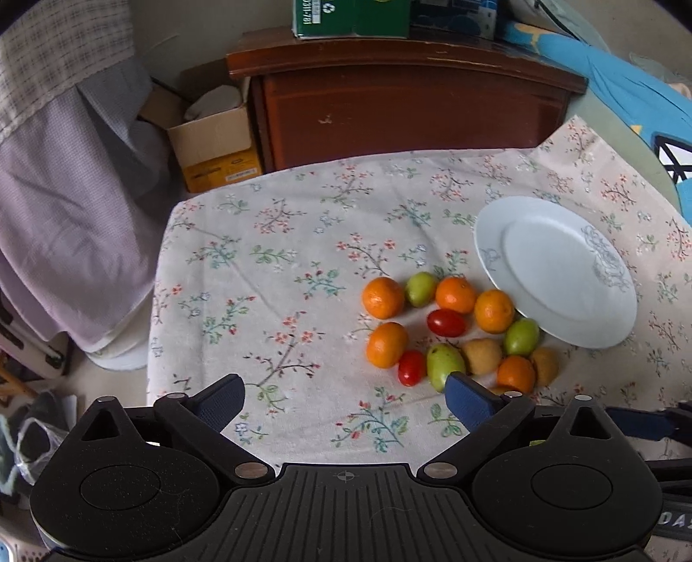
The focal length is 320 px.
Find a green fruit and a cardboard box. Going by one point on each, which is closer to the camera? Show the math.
Green fruit: pixel (445, 359), depth: about 20.4 cm
Cardboard box: pixel (347, 20), depth: about 22.6 cm
Depths: 20.4 < 22.6
Closer: green fruit
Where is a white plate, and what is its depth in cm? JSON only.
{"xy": [565, 278], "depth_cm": 27.0}
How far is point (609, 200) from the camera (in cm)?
32.9
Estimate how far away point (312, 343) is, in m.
0.238
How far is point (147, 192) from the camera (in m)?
0.407
